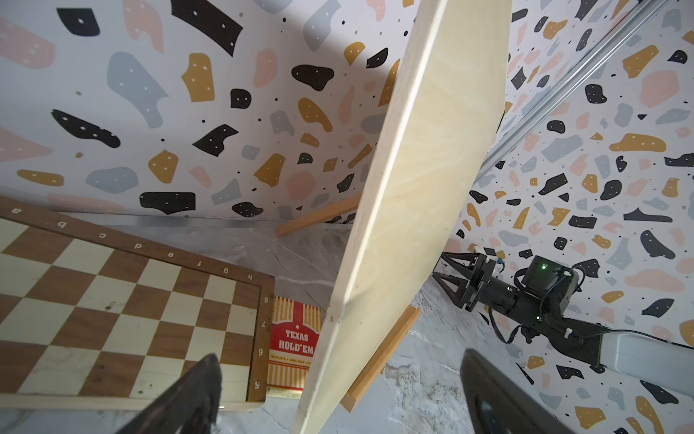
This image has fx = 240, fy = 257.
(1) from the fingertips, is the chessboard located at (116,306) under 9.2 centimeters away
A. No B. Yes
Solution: A
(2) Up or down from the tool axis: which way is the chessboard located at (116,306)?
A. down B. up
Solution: A
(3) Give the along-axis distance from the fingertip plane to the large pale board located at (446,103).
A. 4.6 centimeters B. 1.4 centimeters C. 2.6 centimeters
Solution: A
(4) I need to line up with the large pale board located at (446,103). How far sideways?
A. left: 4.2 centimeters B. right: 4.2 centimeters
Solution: B
